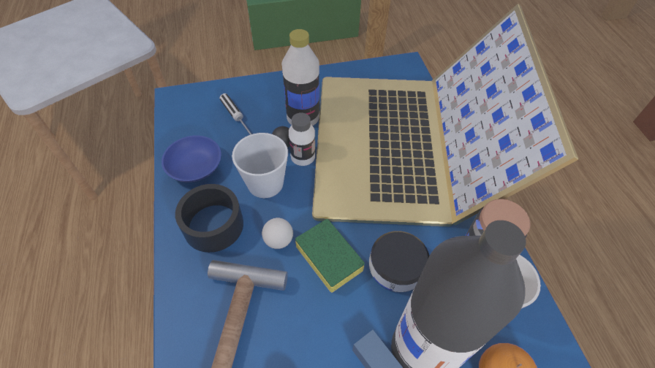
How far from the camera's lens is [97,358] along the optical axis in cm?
123.9

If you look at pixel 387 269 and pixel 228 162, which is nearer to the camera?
pixel 387 269

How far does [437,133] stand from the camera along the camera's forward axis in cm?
78.4

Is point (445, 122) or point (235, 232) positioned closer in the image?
point (235, 232)

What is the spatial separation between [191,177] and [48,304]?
3.116ft

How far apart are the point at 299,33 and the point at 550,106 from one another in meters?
0.384

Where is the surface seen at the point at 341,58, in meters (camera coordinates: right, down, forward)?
(0.064, -0.594, 2.029)

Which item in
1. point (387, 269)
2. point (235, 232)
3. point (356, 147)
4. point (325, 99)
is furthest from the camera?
point (325, 99)

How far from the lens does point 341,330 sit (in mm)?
588

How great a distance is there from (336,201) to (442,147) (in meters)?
0.220

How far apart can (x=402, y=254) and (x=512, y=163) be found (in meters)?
0.203

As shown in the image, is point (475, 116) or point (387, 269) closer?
point (387, 269)

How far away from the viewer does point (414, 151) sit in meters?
0.757

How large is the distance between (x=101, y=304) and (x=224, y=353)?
982mm

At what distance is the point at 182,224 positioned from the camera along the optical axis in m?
0.626

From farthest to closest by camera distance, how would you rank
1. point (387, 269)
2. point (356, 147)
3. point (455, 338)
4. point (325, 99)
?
point (325, 99) > point (356, 147) > point (387, 269) > point (455, 338)

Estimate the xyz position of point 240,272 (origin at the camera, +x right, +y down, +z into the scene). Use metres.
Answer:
(-0.122, 0.125, 0.607)

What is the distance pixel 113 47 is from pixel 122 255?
2.187 ft

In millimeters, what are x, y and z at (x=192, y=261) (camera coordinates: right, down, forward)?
(-202, 115, 645)

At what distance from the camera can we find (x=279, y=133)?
0.744m

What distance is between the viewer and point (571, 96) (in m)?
1.898

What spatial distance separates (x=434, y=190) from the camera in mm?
709

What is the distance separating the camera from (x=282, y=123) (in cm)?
81.0
